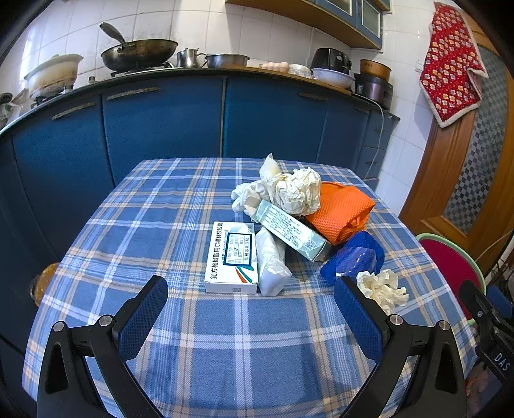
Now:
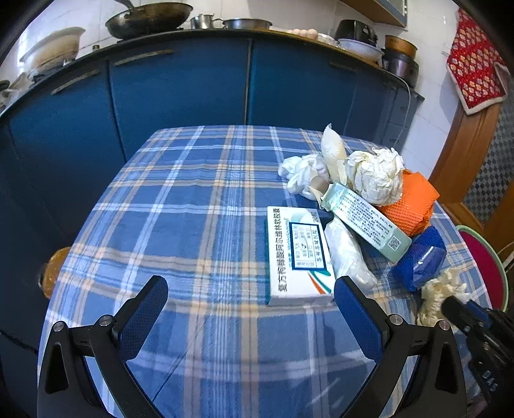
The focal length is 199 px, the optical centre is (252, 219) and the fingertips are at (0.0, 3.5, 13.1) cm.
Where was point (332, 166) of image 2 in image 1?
[267, 188]
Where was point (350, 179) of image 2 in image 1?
[273, 196]
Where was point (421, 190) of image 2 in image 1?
[351, 201]
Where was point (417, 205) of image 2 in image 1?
[343, 213]
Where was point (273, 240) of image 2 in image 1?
[213, 245]
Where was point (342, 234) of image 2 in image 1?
[266, 239]
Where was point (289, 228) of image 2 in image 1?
[227, 237]
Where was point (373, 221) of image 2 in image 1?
[291, 228]
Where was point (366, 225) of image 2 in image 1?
[286, 231]
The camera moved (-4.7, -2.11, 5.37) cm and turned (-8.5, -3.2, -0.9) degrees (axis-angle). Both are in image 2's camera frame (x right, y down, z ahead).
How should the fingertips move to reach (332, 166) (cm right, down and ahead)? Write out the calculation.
Same point in image 1: (267, 188)
Lens distortion: too large to triangulate
Estimated depth ≈ 19.8 cm
Right of the camera ≈ 8.7 cm
Down from the camera ≈ -5.8 cm
From the fingertips = (right, down, depth) − fingertips = (8.7, -5.8, 19.8) − (0.0, 3.5, 13.1) = (8.7, -9.3, 6.7) cm
If I closed now, would that point be between the fingertips? no
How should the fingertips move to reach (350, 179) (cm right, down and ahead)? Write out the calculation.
Same point in image 1: (273, 196)
Lens distortion: too large to triangulate
Estimated depth ≈ 14.6 cm
Right of the camera ≈ 8.1 cm
Down from the camera ≈ -3.3 cm
From the fingertips = (right, down, depth) − fingertips = (8.1, -3.3, 14.6) − (0.0, 3.5, 13.1) = (8.1, -6.8, 1.5) cm
If I closed now, would that point be between the fingertips? no
